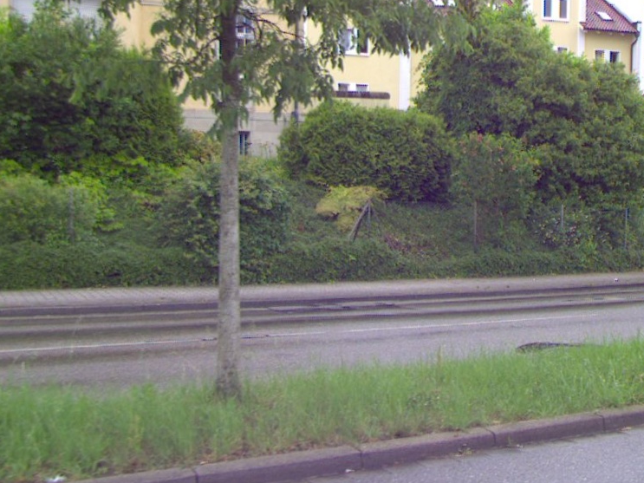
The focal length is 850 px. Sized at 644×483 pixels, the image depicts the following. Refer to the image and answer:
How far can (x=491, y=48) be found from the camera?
74.1 feet

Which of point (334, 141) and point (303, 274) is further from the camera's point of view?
point (334, 141)

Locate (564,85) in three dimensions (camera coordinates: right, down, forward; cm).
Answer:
(651, -402, 2211)

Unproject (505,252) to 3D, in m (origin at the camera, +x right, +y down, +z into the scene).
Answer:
(4.43, 0.26, 20.11)

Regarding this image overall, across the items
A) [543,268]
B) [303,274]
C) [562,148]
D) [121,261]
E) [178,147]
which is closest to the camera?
[121,261]

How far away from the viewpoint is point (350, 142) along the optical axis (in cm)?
2050

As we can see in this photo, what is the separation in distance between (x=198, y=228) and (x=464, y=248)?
6.63 metres

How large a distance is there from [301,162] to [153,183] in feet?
13.8

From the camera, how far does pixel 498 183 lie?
19.4 meters

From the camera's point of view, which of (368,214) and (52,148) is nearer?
(52,148)

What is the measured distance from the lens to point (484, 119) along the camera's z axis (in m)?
22.8

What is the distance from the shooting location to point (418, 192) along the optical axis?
2186 centimetres

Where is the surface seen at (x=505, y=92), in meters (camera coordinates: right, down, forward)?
(4.91, -3.83, 22.28)

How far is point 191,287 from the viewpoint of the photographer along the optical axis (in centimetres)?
1515

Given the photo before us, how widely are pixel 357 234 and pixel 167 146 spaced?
4565mm

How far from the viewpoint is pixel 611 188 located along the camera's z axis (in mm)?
22630

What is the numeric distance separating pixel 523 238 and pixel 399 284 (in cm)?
659

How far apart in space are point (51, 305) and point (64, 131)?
5630 mm

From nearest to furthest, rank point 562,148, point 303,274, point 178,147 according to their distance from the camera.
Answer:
point 303,274 < point 178,147 < point 562,148

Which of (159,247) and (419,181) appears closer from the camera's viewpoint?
(159,247)

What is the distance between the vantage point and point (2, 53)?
17.3m

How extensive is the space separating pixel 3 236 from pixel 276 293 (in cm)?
501

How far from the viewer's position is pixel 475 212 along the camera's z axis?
64.8ft
